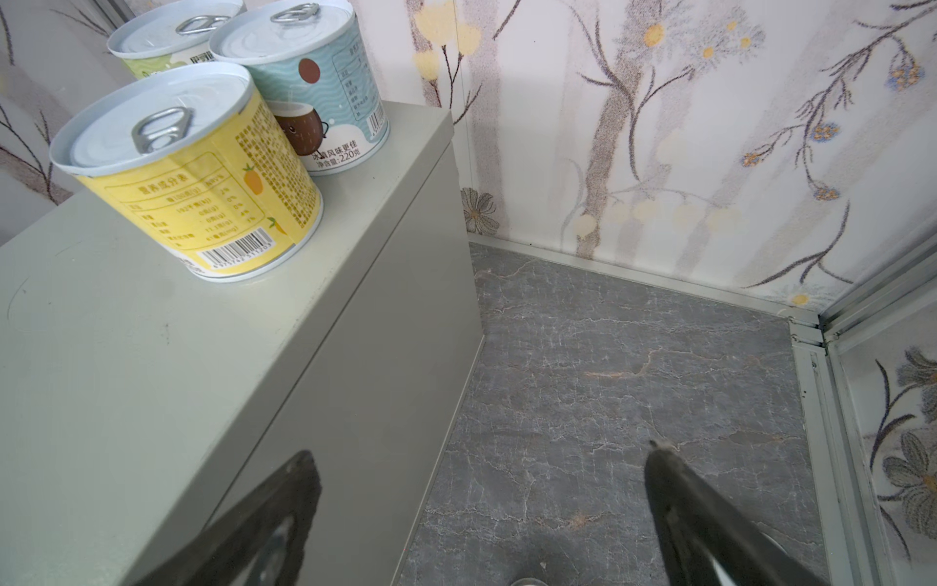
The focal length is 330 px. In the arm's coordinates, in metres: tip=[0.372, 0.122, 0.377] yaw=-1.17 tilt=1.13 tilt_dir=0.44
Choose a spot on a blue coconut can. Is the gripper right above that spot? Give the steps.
Blue coconut can: pixel (297, 45)
Going straight down, the gripper lands at: (508, 534)
Gap right in the picture ≈ -0.083 m
Gap up in the picture ≈ 0.166 m
Picture right, in the arm's axes = (cos(yaw), sin(yaw)) = (cos(-1.17), sin(-1.17)) = (0.390, -0.921)
Picture up, in the arm's axes = (-sin(yaw), cos(yaw)) = (0.921, 0.390)
Move = gap right × picture right + gap up × picture up = -0.083 × (0.390, -0.921) + 0.166 × (0.921, 0.390) = (0.121, 0.141) m
Goal = tip + move = (0.372, 0.122) + (0.121, 0.141) = (0.493, 0.263) m
Distance to move = √(0.121² + 0.141²) = 0.186 m
Lined up (within 0.02 m)? 0.186 ≥ 0.02, so no
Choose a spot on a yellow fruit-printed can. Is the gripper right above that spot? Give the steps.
Yellow fruit-printed can: pixel (180, 149)
Going straight down, the gripper lands at: (508, 534)
Gap right in the picture ≈ -0.101 m
Gap up in the picture ≈ 0.090 m
Picture right, in the arm's axes = (cos(yaw), sin(yaw)) = (cos(-1.17), sin(-1.17)) = (0.390, -0.921)
Picture up, in the arm's axes = (-sin(yaw), cos(yaw)) = (0.921, 0.390)
Move = gap right × picture right + gap up × picture up = -0.101 × (0.390, -0.921) + 0.090 × (0.921, 0.390) = (0.044, 0.128) m
Goal = tip + move = (0.372, 0.122) + (0.044, 0.128) = (0.416, 0.250) m
Distance to move = √(0.044² + 0.128²) = 0.135 m
Lined up (within 0.02 m)? 0.135 ≥ 0.02, so no
